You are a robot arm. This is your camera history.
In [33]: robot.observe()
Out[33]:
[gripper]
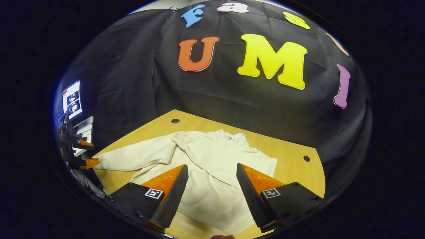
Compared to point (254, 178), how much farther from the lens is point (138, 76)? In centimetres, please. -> 53.9 cm
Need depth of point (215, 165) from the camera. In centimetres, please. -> 37.8 cm
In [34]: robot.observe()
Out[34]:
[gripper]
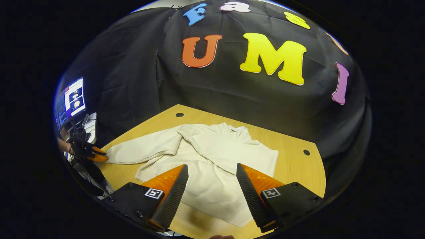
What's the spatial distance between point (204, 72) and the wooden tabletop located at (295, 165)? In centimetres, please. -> 79.2 cm
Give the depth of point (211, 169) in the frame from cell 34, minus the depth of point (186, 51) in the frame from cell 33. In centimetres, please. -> -24.4 cm
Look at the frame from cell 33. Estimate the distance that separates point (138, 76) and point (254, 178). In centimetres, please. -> 99.2 cm
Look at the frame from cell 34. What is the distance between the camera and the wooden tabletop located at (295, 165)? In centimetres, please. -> 34.5 cm
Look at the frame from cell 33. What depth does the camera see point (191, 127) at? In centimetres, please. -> 62.9 cm
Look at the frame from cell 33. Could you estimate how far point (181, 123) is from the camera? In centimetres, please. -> 64.8 cm
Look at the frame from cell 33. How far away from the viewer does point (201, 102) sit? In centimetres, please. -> 69.7 cm
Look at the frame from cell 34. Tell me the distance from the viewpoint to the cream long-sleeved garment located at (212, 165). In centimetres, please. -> 33.9 cm
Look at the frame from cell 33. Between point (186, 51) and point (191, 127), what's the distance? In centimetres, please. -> 59.0 cm
